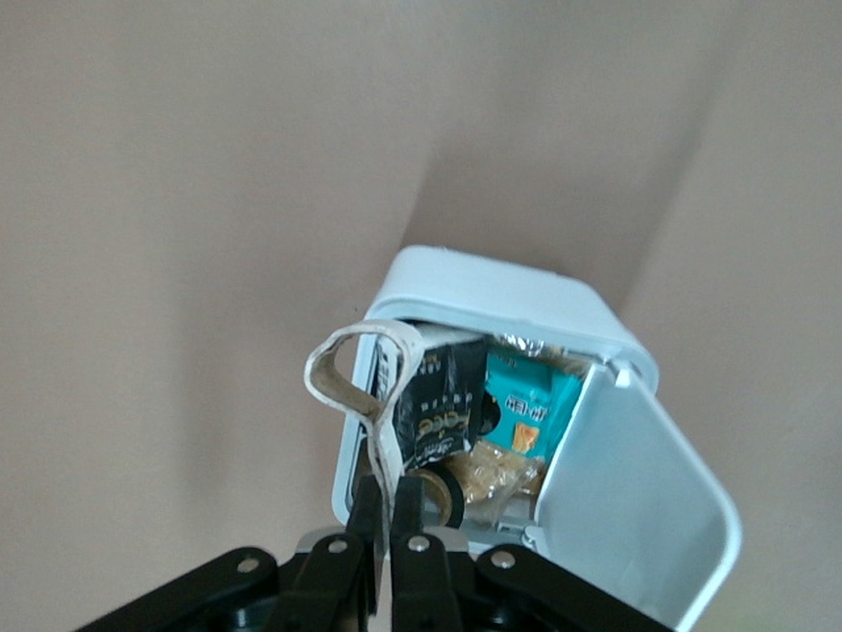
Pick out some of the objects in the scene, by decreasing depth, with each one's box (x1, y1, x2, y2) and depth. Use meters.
- clear plastic wrapper: [445, 440, 543, 525]; 0.301 m
- tape roll: [408, 462, 464, 528]; 0.293 m
- teal snack packet: [484, 348, 583, 462]; 0.271 m
- clear plastic wrapper: [491, 334, 592, 379]; 0.271 m
- black snack packet: [375, 324, 488, 469]; 0.256 m
- white plastic bin: [333, 246, 741, 631]; 0.228 m

